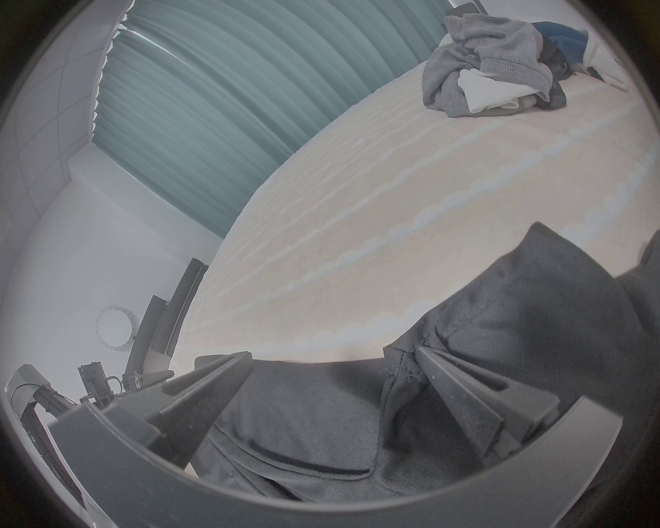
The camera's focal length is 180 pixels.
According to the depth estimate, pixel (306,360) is 14.8 centimeters from the camera.
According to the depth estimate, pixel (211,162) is 134.7 centimeters from the camera.
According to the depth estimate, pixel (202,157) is 129.8 centimeters from the camera.
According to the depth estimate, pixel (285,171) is 80.8 centimeters from the camera.
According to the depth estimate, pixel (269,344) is 19.6 centimeters from the camera.
